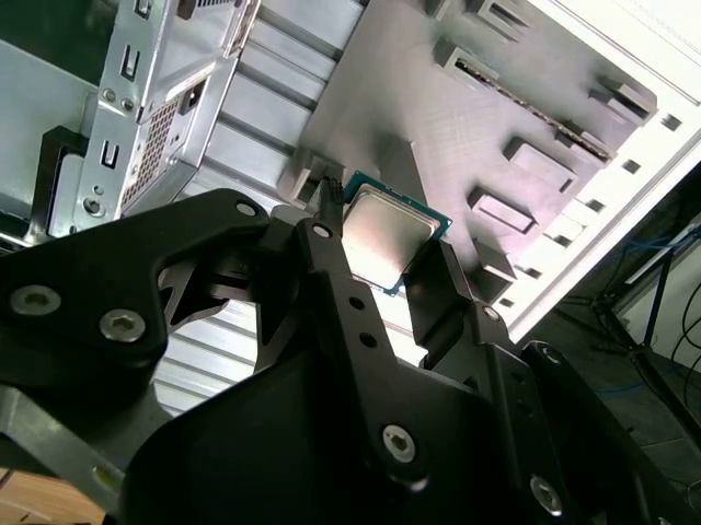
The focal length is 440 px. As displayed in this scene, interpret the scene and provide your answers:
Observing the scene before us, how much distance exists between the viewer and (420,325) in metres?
0.141

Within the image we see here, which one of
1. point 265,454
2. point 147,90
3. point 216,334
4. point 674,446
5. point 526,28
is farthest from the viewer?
point 674,446

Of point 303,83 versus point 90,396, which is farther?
point 303,83

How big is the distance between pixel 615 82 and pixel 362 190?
25.7cm

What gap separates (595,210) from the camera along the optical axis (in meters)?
0.372

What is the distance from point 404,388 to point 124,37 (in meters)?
0.148

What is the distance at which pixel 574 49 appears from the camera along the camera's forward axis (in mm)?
296

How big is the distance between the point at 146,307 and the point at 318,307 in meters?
0.033

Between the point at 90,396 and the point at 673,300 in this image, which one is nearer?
the point at 90,396

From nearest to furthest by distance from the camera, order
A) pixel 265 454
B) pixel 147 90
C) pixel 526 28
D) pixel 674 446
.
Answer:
pixel 265 454, pixel 147 90, pixel 526 28, pixel 674 446

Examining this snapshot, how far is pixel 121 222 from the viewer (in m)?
0.086

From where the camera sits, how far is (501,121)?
323 mm

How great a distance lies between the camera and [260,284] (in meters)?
0.112

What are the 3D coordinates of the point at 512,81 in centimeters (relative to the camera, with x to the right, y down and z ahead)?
(11.6, -12.7, 30.8)

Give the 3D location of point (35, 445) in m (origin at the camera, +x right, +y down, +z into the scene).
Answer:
(-0.047, 0.028, 0.065)

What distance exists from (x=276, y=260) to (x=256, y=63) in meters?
0.250

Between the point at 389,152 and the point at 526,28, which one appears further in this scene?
the point at 389,152

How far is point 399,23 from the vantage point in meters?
0.289

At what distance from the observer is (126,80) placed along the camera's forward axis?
153mm

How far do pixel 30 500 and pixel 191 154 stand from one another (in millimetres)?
932

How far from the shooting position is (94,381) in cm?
6.2

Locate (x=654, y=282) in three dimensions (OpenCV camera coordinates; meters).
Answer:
(0.890, 0.070, 1.252)

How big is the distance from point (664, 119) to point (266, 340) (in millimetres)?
362
